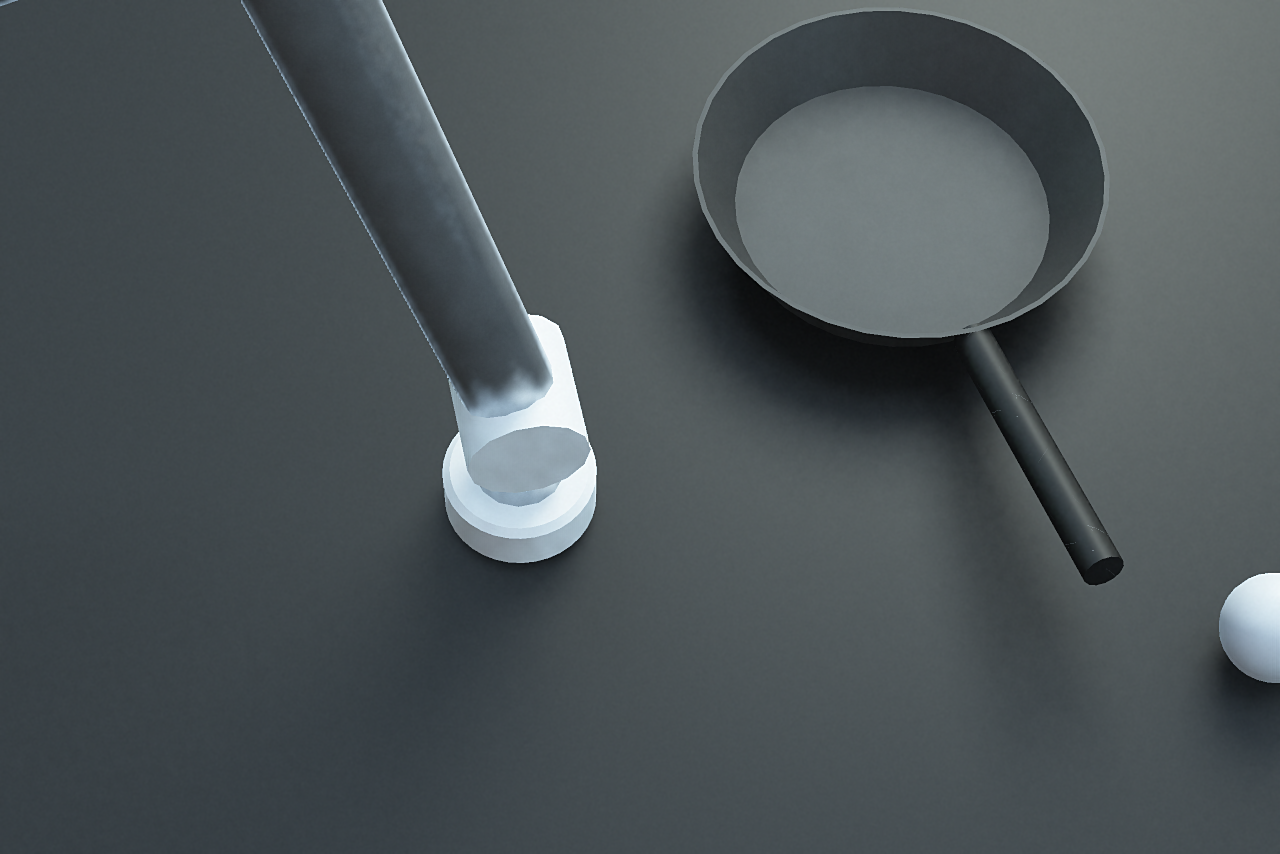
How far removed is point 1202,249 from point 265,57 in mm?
577

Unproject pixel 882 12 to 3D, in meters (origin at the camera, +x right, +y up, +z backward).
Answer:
(0.146, 0.250, -1.330)

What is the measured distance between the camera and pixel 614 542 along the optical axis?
118.7cm

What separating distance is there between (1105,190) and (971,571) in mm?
244

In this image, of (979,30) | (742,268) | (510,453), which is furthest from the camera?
(979,30)

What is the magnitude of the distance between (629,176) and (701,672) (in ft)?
1.070

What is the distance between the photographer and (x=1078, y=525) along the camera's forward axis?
3.671 feet

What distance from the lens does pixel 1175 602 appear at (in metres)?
1.176

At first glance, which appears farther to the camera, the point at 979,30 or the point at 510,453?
the point at 979,30

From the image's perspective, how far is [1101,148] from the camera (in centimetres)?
127.8

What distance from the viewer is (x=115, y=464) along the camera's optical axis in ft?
3.953

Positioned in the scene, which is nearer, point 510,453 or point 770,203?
point 510,453

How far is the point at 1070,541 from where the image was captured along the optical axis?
3.671 feet

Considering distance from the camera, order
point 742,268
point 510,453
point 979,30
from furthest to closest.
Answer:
1. point 979,30
2. point 742,268
3. point 510,453

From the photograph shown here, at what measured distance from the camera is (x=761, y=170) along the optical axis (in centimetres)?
131.6

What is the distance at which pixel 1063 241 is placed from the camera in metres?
1.276

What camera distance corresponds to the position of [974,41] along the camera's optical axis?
1328mm

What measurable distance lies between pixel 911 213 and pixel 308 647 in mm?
438

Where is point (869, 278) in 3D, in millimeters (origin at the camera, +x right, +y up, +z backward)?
(133, 86, -1277)

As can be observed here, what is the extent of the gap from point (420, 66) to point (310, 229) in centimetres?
13.8

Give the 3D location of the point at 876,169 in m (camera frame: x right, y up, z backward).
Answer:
(0.141, 0.154, -1.318)

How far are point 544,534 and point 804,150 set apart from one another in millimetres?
317
